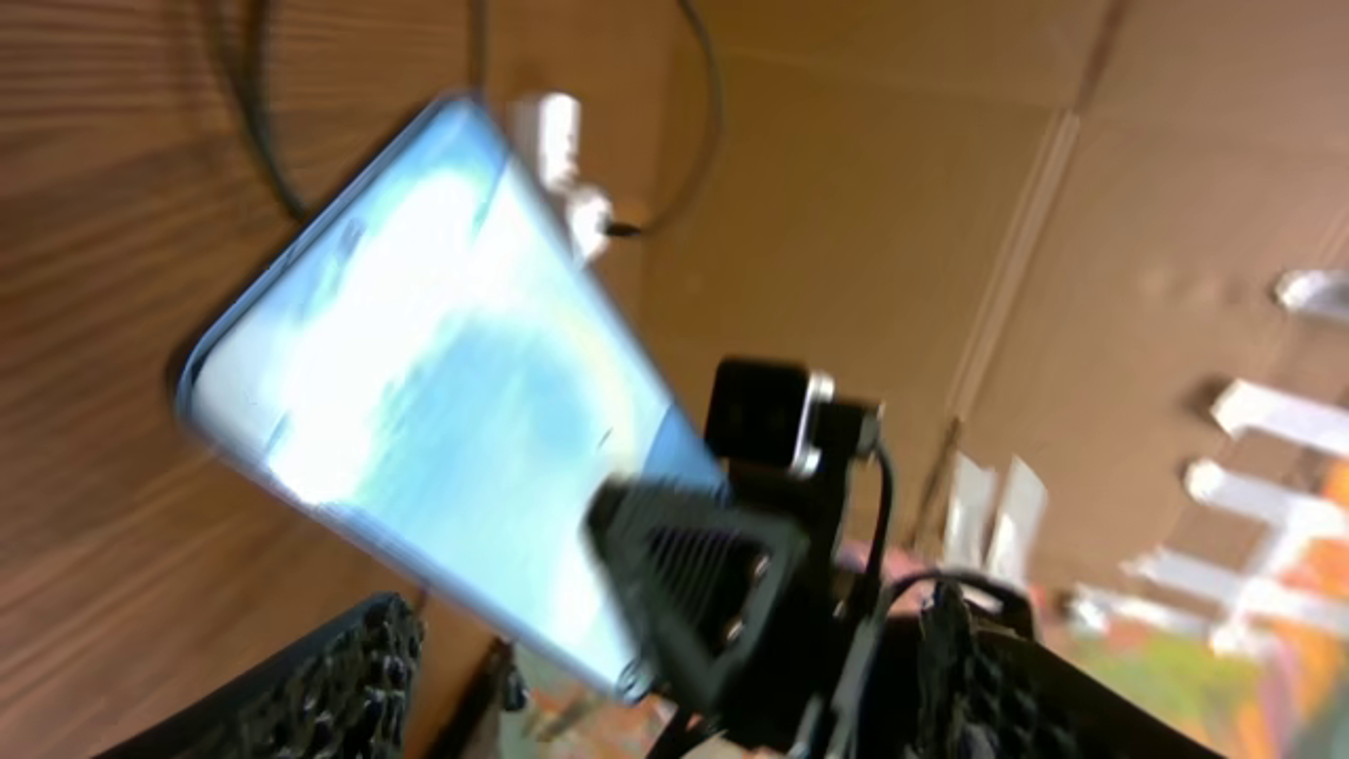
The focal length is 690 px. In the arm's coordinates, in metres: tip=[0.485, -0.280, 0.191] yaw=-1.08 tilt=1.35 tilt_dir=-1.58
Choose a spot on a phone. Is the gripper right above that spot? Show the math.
Phone: at (418, 382)
Spot straight below the gripper: left of the picture
Offset right in the picture: about 0.030 m
Offset up in the picture: about -0.003 m
Picture right, in the arm's axes = (cos(yaw), sin(yaw)) = (cos(-1.08), sin(-1.08)) = (0.471, -0.882)
Picture up, in the arm's axes = (-sin(yaw), cos(yaw)) = (0.882, 0.471)
Move = offset right * picture right + offset up * picture up = 0.030 * (0.471, -0.882) + (-0.003) * (0.882, 0.471) = (0.011, -0.028) m
New position = tip + move = (0.485, -0.280) + (0.011, -0.028) = (0.496, -0.308) m
Length of the move = sqrt(0.011^2 + (-0.028)^2) = 0.030 m
Lined up (within 0.02 m)? 0.030 >= 0.02, so no
